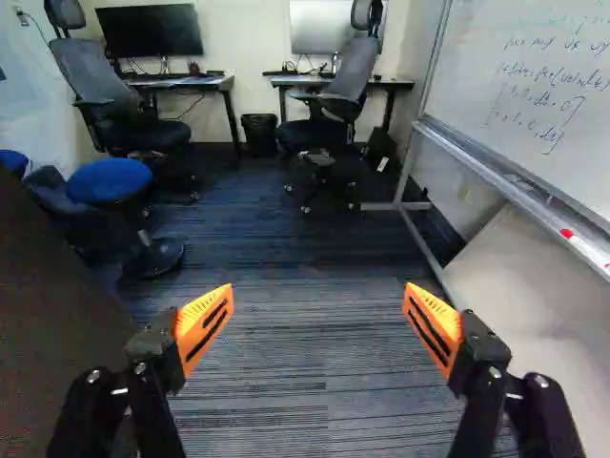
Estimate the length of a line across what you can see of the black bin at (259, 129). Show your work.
Physical size ≈ 43.0 cm
Opposite edges: (259, 114), (259, 156)
Size in the image = 156 - 114 = 42 px
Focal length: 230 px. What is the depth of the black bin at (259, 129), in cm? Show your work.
Depth = focal length · physical size / size in the image = 230 · 43.0 / 42 = 235.5 cm
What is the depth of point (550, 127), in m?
0.591
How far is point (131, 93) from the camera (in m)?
1.568
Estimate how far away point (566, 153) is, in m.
0.554
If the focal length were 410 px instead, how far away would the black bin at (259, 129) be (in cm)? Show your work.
Depth = focal length · physical size / size in the image = 410 · 43.0 / 42 = 419.8 cm
